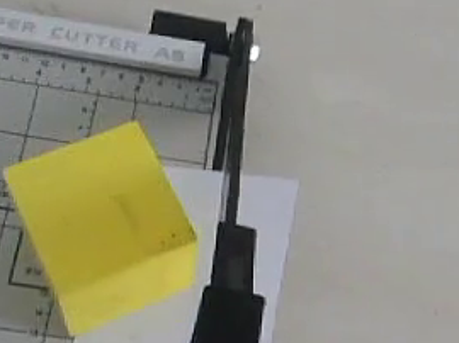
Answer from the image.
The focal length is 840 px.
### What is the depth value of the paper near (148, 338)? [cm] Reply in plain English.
The distance between the lens and the paper near (148, 338) is 38.4 cm.

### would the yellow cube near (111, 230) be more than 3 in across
no

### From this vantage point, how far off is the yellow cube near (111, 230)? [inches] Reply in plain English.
The distance between the lens and the yellow cube near (111, 230) is 13.3 in.

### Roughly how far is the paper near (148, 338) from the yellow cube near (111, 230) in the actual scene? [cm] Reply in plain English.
The 3D distance between the paper near (148, 338) and the yellow cube near (111, 230) comes to 6.7 cm.

